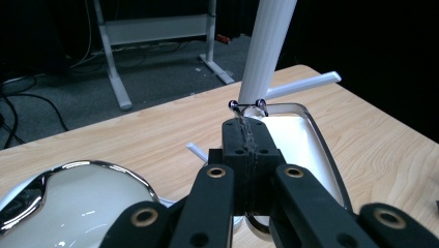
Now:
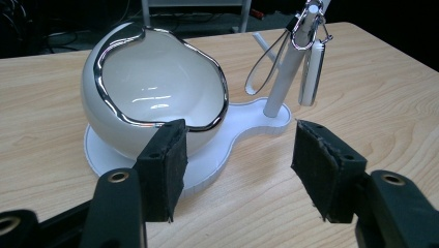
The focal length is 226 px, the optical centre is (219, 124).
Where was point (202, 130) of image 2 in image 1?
out of view
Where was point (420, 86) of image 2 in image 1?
[374, 135]
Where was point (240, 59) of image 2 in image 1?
[193, 131]
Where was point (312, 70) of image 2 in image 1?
hidden
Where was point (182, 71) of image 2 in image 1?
[115, 191]
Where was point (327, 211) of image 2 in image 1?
on the gripper
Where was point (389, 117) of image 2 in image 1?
[348, 182]
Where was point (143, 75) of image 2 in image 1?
[67, 206]
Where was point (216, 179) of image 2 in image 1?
out of view
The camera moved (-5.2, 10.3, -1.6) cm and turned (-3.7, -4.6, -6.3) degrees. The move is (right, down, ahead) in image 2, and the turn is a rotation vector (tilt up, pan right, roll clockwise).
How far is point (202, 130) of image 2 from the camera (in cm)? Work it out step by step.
In image 1: out of view, so can't triangulate
Depth ≈ 19.4 cm
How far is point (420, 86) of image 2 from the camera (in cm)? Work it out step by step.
In image 1: (374, 135)
Lens distortion: small
Corrected for the turn = (374, 135) rotated by (3.7, 4.6, 6.3) degrees = (400, 140)
Disparity in y = 140 - 86 = 54 px
Pixels from centre = 140 - 124 = 16 px
Depth = (focal length · move down - pixels from centre · move ahead) / disparity = (226 · 10.3 - 16 · (-1.6)) / 54 = (2327.8 - (-25.6)) / 54 = 2353.4 / 54 = 43.6 cm
